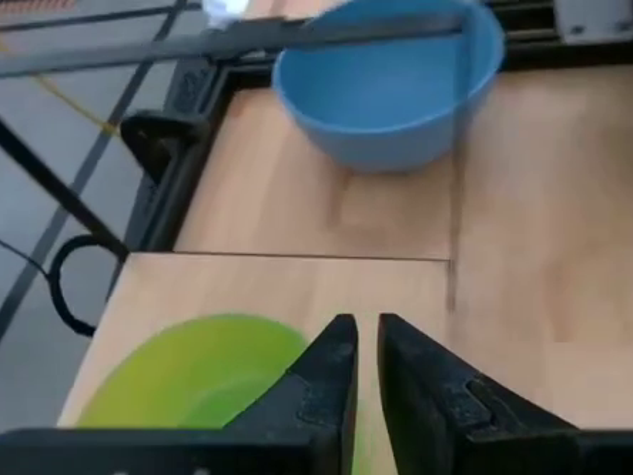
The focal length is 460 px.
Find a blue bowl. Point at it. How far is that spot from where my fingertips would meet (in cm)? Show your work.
Where the fingertips would meet: pixel (371, 342), depth ≈ 11.0 cm
Blue bowl: pixel (377, 97), depth ≈ 36.7 cm
Forward = object depth − fingertip depth = 36.7 − 11.0 = 25.7 cm
Right of the fingertips ≈ 2.9 cm
Down from the fingertips ≈ -15.0 cm
Distance = √(forward² + right² + down²) = √(25.7² + 2.9² + (-15.0)²) = 29.9 cm
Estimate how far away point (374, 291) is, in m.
0.235
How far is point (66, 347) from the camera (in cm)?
135.8
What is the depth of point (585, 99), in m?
0.337
